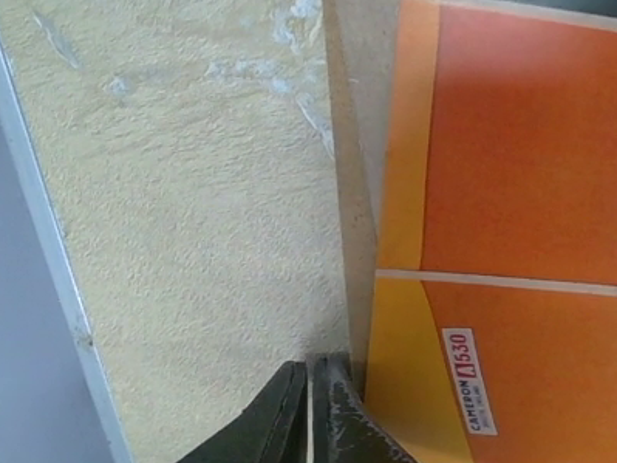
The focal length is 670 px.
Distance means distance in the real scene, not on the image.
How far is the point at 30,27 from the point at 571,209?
11.5 centimetres

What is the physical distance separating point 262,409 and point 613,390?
0.067m

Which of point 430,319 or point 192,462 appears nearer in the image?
point 192,462

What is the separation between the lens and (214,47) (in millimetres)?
128

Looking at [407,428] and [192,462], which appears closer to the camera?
[192,462]

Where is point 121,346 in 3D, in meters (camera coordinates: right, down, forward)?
(-0.048, 0.030, 0.173)

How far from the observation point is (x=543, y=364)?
124 mm

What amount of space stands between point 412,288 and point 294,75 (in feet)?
0.151

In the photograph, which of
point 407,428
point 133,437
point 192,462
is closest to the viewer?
point 192,462

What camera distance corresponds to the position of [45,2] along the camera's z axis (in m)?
0.140

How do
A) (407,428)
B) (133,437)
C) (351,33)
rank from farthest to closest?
(133,437)
(407,428)
(351,33)

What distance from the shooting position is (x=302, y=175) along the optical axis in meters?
0.131

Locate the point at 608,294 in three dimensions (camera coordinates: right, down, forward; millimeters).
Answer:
(54, 11, 116)

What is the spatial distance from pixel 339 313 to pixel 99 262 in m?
0.062

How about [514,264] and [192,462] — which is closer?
[192,462]

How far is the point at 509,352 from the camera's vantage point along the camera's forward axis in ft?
0.411

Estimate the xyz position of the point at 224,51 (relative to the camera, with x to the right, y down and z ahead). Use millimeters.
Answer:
(-16, -34, 128)

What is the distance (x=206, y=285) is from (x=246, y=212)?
0.90 inches

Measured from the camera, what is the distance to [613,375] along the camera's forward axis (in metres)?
0.120

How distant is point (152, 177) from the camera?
14.7 cm

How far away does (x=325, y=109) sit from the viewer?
123mm

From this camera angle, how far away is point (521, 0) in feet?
0.336
